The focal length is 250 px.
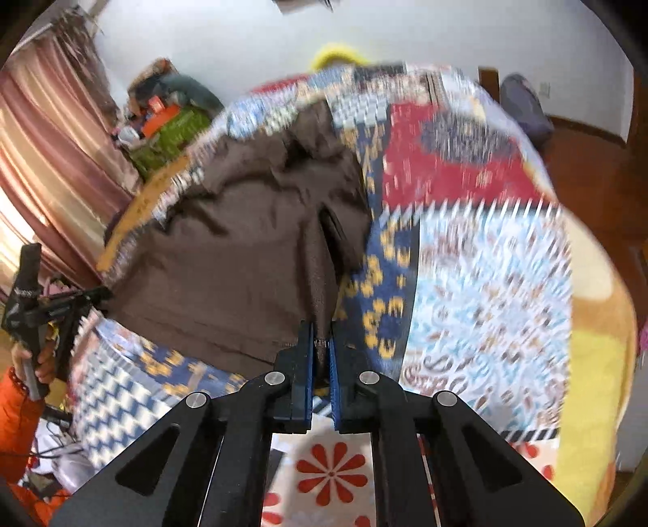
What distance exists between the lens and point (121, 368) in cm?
14.4

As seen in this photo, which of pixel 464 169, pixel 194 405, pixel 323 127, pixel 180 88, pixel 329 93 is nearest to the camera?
pixel 194 405

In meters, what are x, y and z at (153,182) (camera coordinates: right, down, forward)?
(-0.674, -0.355, 0.827)

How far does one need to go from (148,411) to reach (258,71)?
1.694m

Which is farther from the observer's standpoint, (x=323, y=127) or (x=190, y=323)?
(x=323, y=127)

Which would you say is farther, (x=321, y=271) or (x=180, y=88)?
(x=180, y=88)

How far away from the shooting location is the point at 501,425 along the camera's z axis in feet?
0.306

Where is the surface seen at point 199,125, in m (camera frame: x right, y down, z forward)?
(-0.818, -0.998, 1.398)

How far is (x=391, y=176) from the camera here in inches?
7.91

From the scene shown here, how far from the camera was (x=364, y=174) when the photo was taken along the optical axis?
216mm

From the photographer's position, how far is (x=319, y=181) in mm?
216

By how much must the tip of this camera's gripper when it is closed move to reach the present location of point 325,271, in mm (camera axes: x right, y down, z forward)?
(4, -34, 41)

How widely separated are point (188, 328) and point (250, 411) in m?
0.132

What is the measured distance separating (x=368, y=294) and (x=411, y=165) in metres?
0.122

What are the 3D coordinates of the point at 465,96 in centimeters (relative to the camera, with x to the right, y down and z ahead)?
(30.4, -35.3, 35.4)

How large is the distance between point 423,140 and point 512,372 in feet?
0.711

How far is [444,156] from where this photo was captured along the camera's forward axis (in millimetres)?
185

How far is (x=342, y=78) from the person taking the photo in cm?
52.4

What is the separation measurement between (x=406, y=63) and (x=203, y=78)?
4.829 ft

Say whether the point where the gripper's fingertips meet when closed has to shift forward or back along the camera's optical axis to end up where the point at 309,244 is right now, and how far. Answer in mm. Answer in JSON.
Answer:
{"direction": "forward", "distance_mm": 57}

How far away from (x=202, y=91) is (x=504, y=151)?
69.63 inches

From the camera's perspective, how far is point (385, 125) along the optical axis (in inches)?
9.97

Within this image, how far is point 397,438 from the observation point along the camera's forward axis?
0.051m

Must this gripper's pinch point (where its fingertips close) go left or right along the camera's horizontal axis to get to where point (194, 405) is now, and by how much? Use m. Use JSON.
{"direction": "left", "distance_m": 0.038}

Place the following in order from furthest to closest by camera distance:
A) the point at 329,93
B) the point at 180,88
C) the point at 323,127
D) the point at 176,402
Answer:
the point at 180,88 > the point at 329,93 > the point at 323,127 > the point at 176,402

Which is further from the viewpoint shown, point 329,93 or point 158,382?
point 329,93

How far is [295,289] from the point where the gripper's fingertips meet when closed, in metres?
0.050
